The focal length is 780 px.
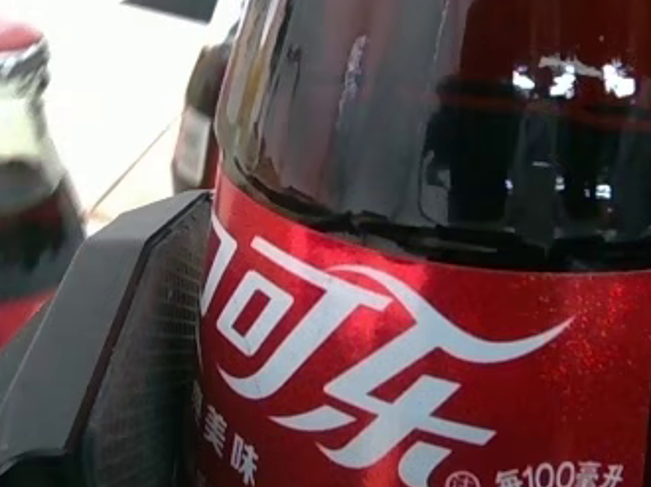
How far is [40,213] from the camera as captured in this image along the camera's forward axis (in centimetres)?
23.7

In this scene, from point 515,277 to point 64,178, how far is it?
0.706 ft

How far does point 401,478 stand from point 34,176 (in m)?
0.200

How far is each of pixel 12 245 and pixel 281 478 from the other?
18.7cm

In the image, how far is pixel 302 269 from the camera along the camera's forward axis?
6.2 cm

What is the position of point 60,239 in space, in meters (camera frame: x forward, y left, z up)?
(0.246, 0.082, 0.002)

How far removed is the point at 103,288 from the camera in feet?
0.238

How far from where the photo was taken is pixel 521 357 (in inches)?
2.34

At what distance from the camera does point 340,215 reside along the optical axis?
0.060 metres

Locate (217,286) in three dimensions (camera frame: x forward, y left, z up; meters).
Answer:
(0.072, 0.010, -0.004)

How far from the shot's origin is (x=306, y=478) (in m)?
0.066

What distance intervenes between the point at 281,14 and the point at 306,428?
34mm

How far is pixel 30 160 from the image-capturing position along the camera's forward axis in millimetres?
233

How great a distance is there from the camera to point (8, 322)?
0.780ft

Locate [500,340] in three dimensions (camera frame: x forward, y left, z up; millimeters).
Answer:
(59, -13, -7)

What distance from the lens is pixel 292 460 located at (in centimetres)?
6.6

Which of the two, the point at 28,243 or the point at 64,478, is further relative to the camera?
the point at 28,243

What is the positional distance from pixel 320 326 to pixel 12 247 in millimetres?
192

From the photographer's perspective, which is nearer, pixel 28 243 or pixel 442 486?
pixel 442 486
